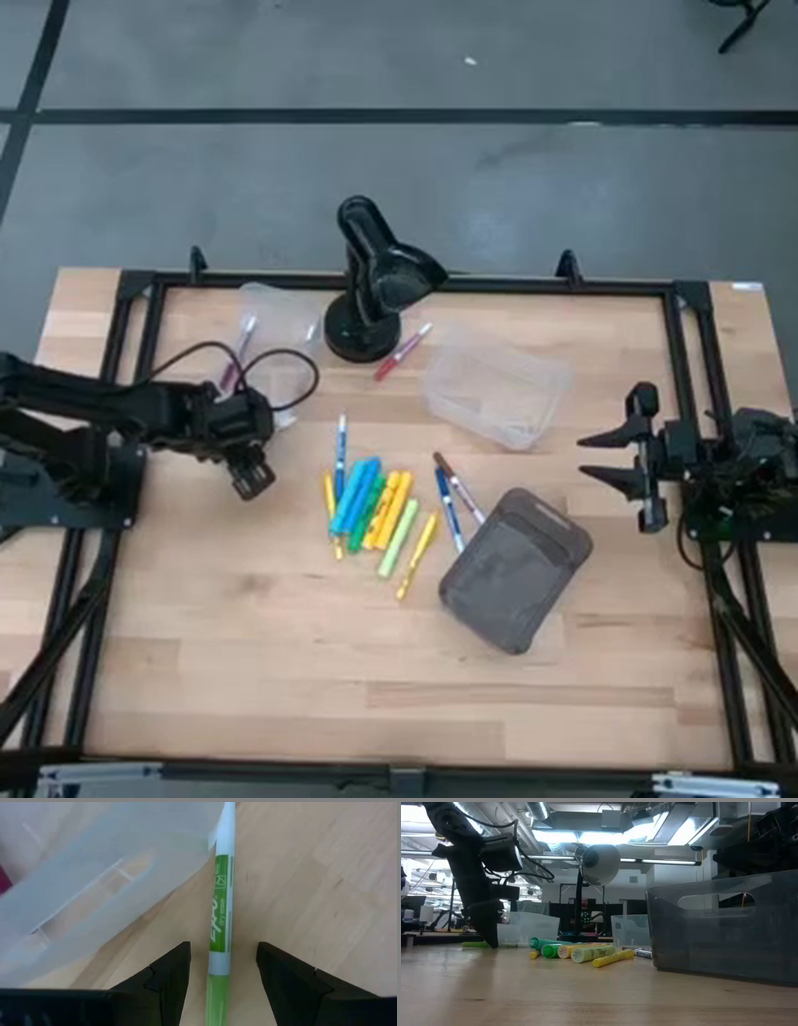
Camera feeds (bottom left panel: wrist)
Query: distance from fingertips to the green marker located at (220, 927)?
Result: Looks like 0.5 inches.
